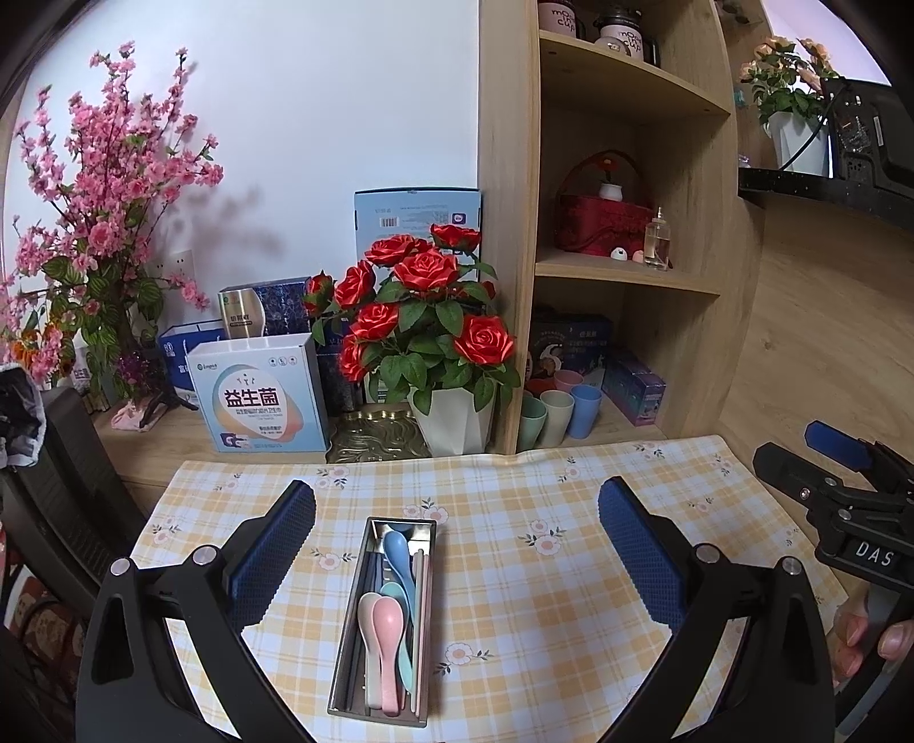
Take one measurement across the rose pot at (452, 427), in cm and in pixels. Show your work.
Actual size ≈ 12.8 cm
Edge pixels: (419, 425), (491, 419)
Apparent size = √((491 − 419)² + (425 − 419)²) = 72 px
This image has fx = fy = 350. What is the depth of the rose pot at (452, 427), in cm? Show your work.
Distance = focal length × actual size ÷ apparent size = 350 × 12.8 ÷ 72 = 62.2 cm
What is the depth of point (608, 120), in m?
0.641
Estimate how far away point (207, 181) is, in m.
0.483
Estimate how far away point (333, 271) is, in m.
0.799
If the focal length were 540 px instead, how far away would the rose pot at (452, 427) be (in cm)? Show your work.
Distance = focal length × actual size ÷ apparent size = 540 × 12.8 ÷ 72 = 96.0 cm
